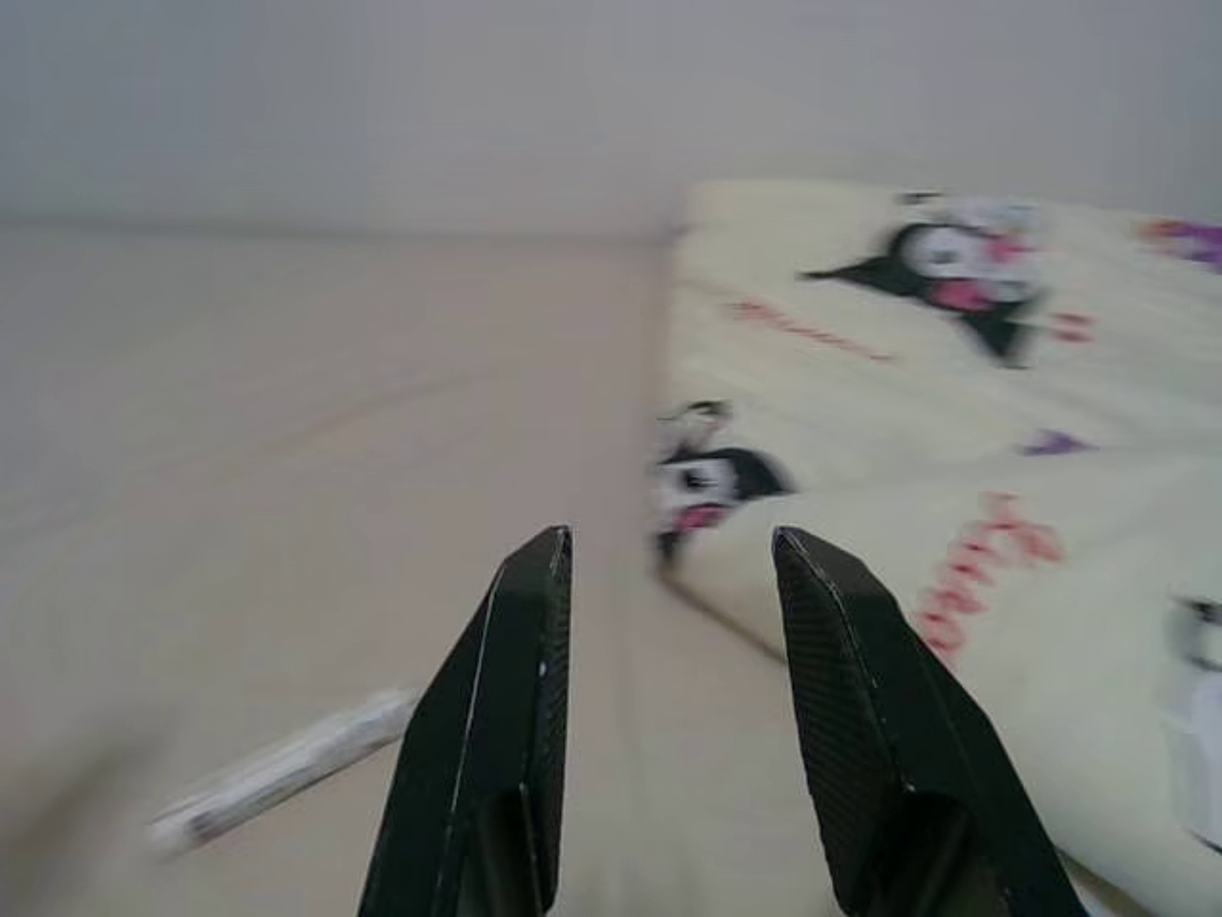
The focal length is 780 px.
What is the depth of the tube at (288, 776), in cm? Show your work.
Real span ≈ 2.7 cm
Edge pixels: (274, 750), (298, 794)
Span in the image = √((298 − 274)² + (794 − 750)²) = 50 px
Distance from the camera = focal length × real span ÷ span in the image = 780 × 2.7 ÷ 50 = 42.1 cm
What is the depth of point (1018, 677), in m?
0.387
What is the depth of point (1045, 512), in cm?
43.6
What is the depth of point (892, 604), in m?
0.087
